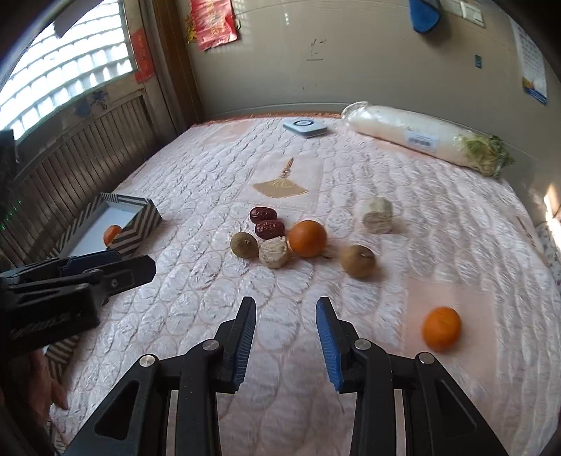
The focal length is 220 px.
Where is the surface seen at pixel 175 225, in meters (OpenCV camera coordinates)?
(-0.135, -0.030, 0.253)

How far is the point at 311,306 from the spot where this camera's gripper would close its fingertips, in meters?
0.040

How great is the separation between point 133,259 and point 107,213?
32.6cm

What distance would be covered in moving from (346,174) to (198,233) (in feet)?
0.667

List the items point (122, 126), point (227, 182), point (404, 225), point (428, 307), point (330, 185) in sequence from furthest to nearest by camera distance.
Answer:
point (122, 126), point (227, 182), point (330, 185), point (404, 225), point (428, 307)

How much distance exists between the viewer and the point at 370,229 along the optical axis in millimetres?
199

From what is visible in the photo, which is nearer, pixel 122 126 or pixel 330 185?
pixel 330 185

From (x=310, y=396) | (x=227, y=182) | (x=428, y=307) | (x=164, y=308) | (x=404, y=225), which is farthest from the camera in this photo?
(x=227, y=182)

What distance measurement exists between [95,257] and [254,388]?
0.161 meters

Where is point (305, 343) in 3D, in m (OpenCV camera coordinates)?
(0.017, 0.067, 0.143)

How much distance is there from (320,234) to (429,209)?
15.1 cm

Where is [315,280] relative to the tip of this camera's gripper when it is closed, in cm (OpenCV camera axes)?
(2.7, -1.1, 4.7)

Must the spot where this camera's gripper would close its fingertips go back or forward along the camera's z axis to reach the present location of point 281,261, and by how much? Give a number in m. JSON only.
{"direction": "forward", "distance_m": 0.053}

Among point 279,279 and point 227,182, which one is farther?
point 227,182

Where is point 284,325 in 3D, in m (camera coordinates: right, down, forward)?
(0.002, 0.057, 0.154)

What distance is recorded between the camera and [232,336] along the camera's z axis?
0.278 ft

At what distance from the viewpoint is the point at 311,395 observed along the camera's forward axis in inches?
4.63

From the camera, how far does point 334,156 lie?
31.2 centimetres

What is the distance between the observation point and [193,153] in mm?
413

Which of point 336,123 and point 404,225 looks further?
point 336,123

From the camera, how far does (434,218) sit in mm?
200

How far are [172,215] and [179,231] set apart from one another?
4.2cm

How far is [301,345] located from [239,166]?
11.19 inches

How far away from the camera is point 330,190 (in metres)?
0.254

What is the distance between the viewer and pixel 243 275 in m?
0.190

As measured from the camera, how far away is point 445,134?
9.29 inches

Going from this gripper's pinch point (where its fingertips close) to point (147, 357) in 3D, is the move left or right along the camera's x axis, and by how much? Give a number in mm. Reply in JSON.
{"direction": "left", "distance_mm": 54}
